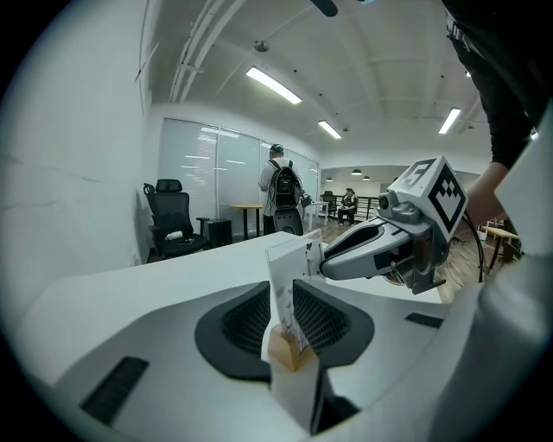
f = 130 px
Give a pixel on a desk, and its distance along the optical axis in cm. [245, 207], 208 cm
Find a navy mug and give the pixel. I don't see a navy mug.
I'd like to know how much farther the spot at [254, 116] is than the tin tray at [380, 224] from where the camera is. I can't see the tin tray here.
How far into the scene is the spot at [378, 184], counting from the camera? That's 446 cm.
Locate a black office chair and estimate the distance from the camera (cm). [169, 226], 129 cm
